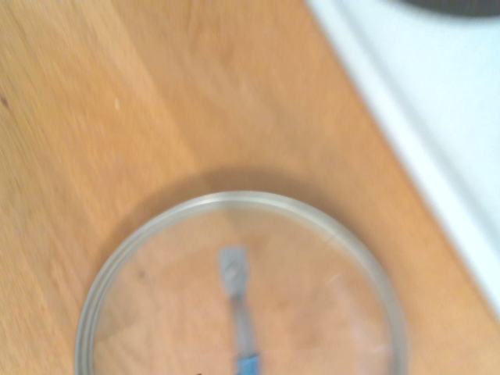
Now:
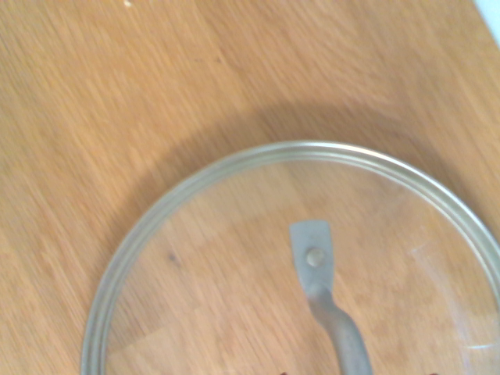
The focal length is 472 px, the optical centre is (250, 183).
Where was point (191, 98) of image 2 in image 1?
[158, 165]
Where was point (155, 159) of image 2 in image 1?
[131, 207]
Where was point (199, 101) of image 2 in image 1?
[163, 168]
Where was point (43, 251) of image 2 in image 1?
[52, 270]
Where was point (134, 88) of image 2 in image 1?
[119, 159]
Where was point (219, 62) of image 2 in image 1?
[177, 141]
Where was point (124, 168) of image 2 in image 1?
[110, 213]
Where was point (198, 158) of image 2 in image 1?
[162, 207]
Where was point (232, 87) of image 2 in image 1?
[186, 158]
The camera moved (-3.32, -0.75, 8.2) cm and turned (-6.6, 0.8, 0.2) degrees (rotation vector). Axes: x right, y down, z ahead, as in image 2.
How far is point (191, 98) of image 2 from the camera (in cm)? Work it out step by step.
In image 1: (158, 165)
Lens distortion: small
With the camera's turn undone = (158, 165) rotated by (6.6, -0.8, -0.2) degrees = (150, 110)
Disparity in x = 150 - 191 = -41 px
Pixels from centre = 150 - 250 = -100 px
Depth = (focal length · move right - pixels from centre · move ahead) / disparity = (472 · (-3.32) - (-100) · 8.2) / (-41) = (-1567.04 - (-820)) / (-41) = -747.04 / (-41) = 18.2 cm
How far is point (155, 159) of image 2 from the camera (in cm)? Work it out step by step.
In image 1: (131, 207)
Lens distortion: small
With the camera's turn undone = (131, 207) rotated by (6.6, -0.8, -0.2) degrees = (124, 153)
Disparity in x = 124 - 155 = -31 px
Pixels from centre = 124 - 250 = -126 px
Depth = (focal length · move right - pixels from centre · move ahead) / disparity = (472 · (-3.32) - (-126) · 8.2) / (-31) = (-1567.04 - (-1033.2)) / (-31) = -533.84 / (-31) = 17.2 cm
